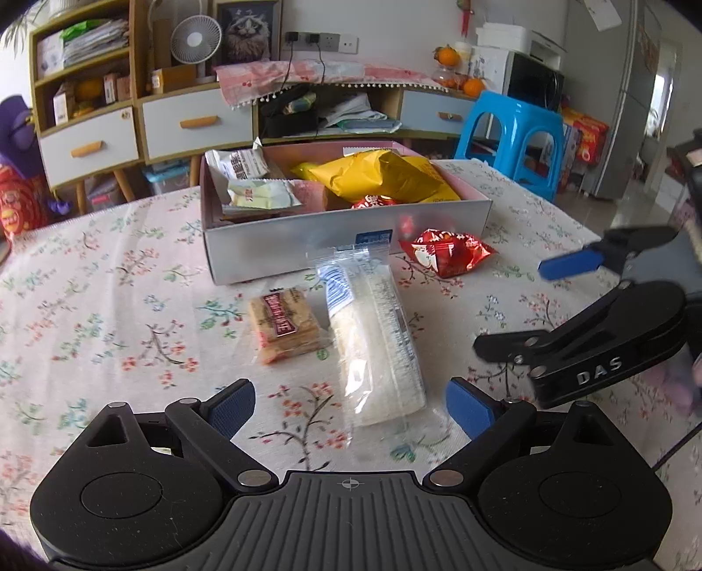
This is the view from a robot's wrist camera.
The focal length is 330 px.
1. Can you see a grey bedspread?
no
2. Point to a blue plastic stool, then give the depth in centimeters.
(x=513, y=136), 91 centimetres
3. The box at (x=281, y=245) and the surface at (x=249, y=141): which is further from the camera? Answer in a sentence.
For the box at (x=281, y=245) versus the surface at (x=249, y=141), the deeper object is the surface at (x=249, y=141).
4. How far from the camera would you say the small cracker pack at (x=285, y=325) is in centimeters? No need to be exact. Answer in a sentence.
From the viewpoint of this photo, the small cracker pack at (x=285, y=325) is 18 centimetres away.
5. Let me know the depth of the fan. I need it in centimeters. No need to be exact. Answer in a sentence.
In camera coordinates, the fan has a depth of 73 centimetres.
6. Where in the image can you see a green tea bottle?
I'd need a view that shows the green tea bottle, and this one doesn't.
